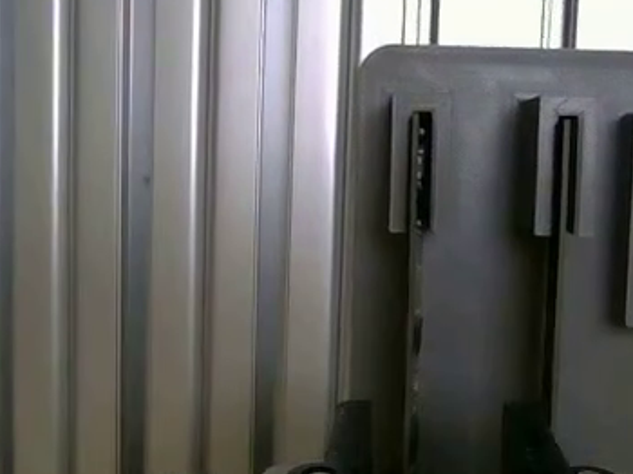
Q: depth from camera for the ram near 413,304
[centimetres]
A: Estimated at 18.8 cm.
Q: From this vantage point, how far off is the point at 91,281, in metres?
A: 0.213 m or so.
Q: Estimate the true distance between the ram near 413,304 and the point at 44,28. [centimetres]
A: Around 13.0 cm, point to point.
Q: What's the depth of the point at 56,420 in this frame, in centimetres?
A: It's 21.8 cm away.
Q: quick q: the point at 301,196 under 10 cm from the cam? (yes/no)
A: No
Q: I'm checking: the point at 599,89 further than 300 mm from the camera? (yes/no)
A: No
